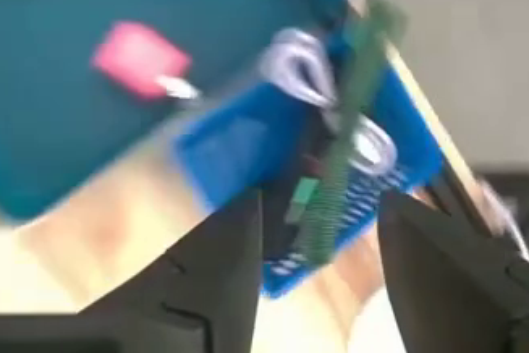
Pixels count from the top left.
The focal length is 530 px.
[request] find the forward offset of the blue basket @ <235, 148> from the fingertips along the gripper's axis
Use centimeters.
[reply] 22.6
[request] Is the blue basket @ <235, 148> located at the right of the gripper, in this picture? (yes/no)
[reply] no
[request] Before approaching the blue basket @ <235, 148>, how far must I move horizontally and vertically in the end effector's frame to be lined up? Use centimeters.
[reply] 3.5 left; 8.7 down
